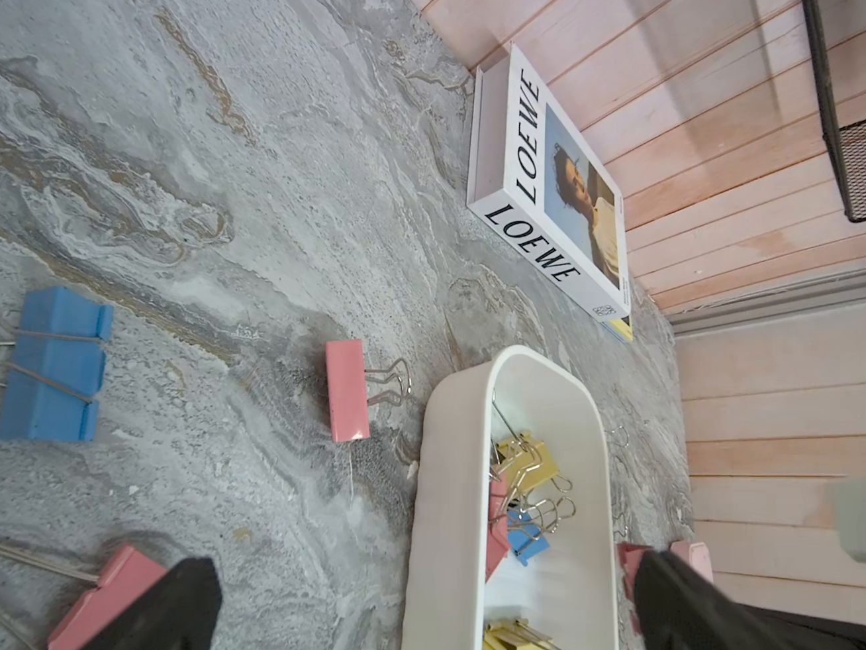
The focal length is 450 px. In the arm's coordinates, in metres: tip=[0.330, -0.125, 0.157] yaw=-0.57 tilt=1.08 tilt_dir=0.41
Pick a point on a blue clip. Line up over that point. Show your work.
Blue clip: at (53, 364)
Going straight down, the gripper lands at: (182, 533)
Offset right in the image ≈ -0.058 m
Offset up in the image ≈ 0.054 m
Image right, in the arm's axes = (cos(yaw), sin(yaw)) = (cos(-0.57), sin(-0.57)) = (0.842, -0.540)
Image up, in the arm's axes = (-sin(yaw), cos(yaw)) = (0.540, 0.842)
Move = offset right * image right + offset up * image up = -0.058 * (0.842, -0.540) + 0.054 * (0.540, 0.842) = (-0.020, 0.077) m
Target = tip + move = (0.330, -0.125) + (-0.020, 0.077) = (0.310, -0.048) m
Distance to move = sqrt((-0.020)^2 + 0.077^2) = 0.080 m
Lined up to begin with (within 0.02 m)? 0.080 >= 0.02, so no
